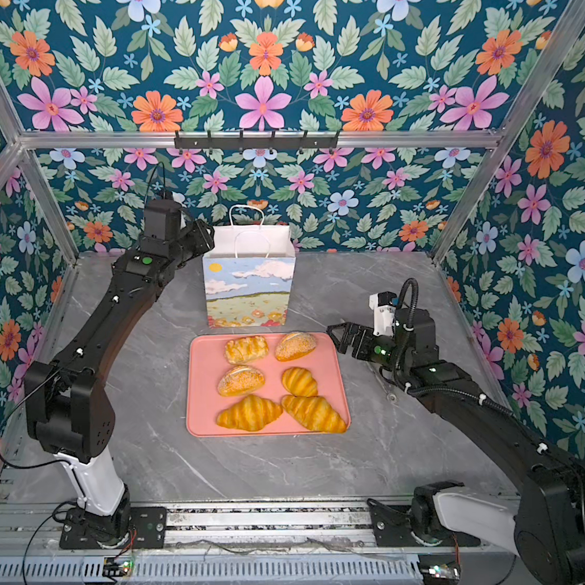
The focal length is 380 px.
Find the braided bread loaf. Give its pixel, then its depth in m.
(239, 351), 0.963 m
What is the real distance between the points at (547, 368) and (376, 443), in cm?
41.5
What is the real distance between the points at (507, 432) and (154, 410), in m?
0.700
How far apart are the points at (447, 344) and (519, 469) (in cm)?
61.3
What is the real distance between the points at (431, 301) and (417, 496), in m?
0.587
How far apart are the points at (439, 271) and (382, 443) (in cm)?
65.5
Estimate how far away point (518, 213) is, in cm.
92.7
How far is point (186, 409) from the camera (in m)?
0.905
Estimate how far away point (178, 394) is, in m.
0.943
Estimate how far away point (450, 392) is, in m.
0.573
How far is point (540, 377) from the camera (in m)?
0.870
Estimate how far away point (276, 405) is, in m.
0.890
